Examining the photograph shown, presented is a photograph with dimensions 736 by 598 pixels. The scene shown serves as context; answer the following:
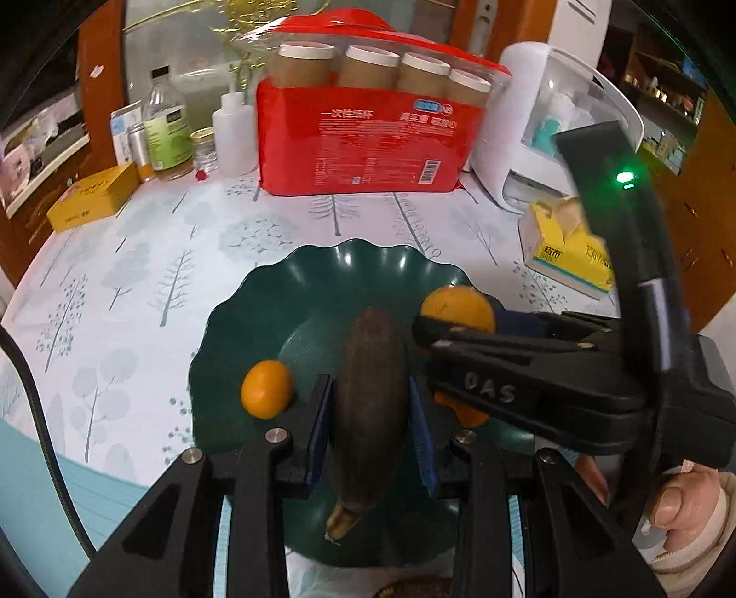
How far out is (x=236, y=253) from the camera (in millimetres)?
253

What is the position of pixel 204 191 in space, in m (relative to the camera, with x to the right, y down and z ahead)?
(-0.225, -0.167, 0.320)

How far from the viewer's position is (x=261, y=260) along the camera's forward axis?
0.251 meters

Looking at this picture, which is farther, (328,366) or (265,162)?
(265,162)

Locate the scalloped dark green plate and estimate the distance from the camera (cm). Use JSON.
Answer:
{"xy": [239, 322], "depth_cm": 18.5}

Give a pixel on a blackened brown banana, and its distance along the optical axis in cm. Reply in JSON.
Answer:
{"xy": [370, 396], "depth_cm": 10.6}

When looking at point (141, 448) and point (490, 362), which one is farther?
point (141, 448)

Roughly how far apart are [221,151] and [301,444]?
0.408m

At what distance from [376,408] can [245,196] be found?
323 millimetres

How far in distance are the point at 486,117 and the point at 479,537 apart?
49.3cm

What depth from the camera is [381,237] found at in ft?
0.963

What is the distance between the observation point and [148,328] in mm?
189

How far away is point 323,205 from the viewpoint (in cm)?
31.8

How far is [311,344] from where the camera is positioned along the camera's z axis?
0.200m

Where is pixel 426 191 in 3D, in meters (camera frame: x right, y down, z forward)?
(0.085, -0.171, 0.370)

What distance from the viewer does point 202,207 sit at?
0.972 ft

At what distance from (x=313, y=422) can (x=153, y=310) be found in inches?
8.21

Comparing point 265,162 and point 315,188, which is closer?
point 265,162

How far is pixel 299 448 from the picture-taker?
0.075m
